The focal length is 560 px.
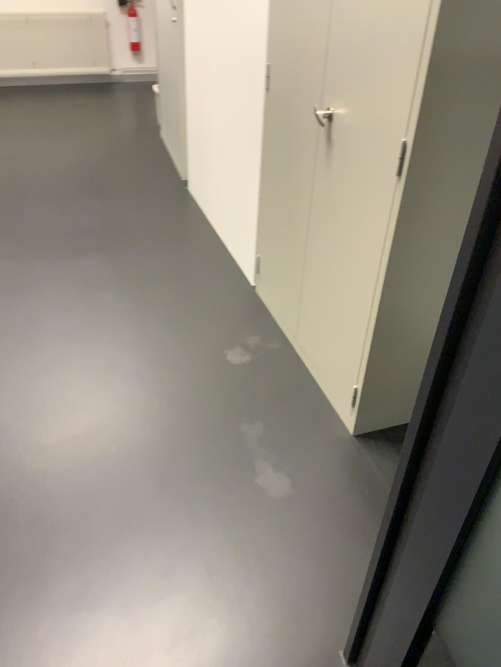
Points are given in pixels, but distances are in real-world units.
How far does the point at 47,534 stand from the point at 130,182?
2.71 m

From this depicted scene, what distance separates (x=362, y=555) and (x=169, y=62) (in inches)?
129

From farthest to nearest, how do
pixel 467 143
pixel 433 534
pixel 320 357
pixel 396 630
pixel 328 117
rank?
pixel 320 357 > pixel 328 117 > pixel 467 143 > pixel 396 630 > pixel 433 534

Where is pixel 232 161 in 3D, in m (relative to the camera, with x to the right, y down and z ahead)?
(-0.08, -0.77, 2.62)

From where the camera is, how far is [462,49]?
1.26 m

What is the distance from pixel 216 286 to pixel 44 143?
2562 mm

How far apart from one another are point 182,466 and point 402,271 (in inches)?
35.8

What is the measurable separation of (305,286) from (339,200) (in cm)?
40

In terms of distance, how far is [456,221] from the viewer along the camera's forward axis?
59.9 inches

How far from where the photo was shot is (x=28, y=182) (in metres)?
3.72

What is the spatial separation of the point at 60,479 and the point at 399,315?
3.79 feet

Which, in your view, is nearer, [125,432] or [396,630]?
[396,630]

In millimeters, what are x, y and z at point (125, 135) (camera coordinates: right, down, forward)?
(-1032, -1588, 4637)

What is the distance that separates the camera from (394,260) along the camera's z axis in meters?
1.56

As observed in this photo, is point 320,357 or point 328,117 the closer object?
point 328,117

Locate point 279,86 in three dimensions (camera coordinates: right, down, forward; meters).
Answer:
(0.10, -0.84, 1.95)

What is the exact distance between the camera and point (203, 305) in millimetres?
2572

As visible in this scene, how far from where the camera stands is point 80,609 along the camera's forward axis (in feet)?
4.59

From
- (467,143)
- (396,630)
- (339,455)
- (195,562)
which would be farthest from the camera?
(339,455)

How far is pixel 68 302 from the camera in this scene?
2.55 m

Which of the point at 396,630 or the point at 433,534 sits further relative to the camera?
the point at 396,630

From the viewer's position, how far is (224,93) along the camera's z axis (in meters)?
2.60

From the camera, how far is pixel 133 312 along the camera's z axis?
250 cm
